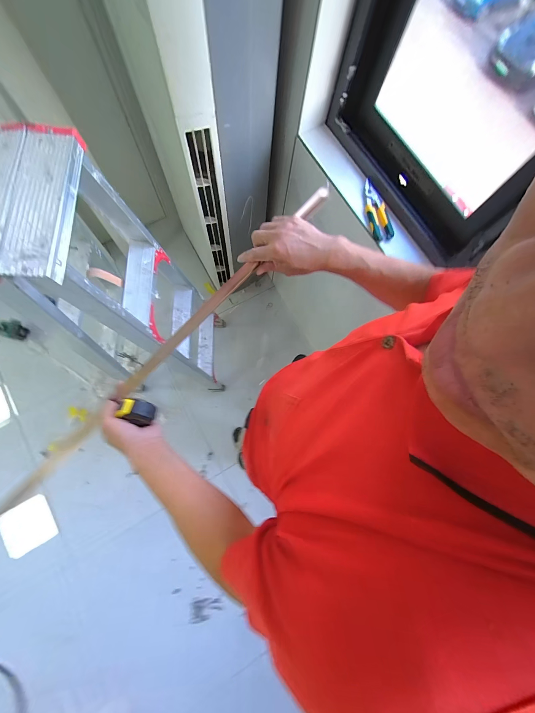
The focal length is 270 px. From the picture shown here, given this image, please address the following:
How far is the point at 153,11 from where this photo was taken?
512 millimetres

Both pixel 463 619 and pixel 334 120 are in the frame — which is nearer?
pixel 463 619

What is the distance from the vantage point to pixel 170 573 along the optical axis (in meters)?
1.294

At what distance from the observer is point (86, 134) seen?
4.186 feet

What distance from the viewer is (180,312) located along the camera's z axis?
3.493 feet

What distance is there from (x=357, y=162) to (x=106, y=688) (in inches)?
93.13

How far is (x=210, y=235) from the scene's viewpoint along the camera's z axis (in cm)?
114.1

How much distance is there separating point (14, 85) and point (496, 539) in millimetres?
1536

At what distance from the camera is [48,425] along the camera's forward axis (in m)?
1.412

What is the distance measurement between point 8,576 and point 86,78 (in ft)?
7.061

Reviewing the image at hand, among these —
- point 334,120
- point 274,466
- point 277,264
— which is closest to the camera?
point 274,466

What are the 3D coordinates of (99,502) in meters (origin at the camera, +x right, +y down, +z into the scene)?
(-0.834, 0.721, 1.347)

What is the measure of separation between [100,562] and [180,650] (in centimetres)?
60.2

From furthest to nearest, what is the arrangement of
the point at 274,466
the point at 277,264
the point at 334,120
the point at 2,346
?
the point at 2,346, the point at 334,120, the point at 277,264, the point at 274,466

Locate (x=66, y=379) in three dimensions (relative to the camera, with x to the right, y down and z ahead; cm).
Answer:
(-108.6, 12.4, 146.8)

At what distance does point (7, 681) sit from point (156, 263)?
1.920 metres

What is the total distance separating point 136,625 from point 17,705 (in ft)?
1.708

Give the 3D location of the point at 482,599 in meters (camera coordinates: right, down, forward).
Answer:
(0.093, 0.105, 0.117)

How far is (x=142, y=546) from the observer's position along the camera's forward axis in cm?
131.2

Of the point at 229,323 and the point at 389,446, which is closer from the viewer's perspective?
the point at 389,446

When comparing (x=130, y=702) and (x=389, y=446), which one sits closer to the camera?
(x=389, y=446)

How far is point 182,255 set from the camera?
1.790 m

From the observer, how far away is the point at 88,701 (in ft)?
3.962
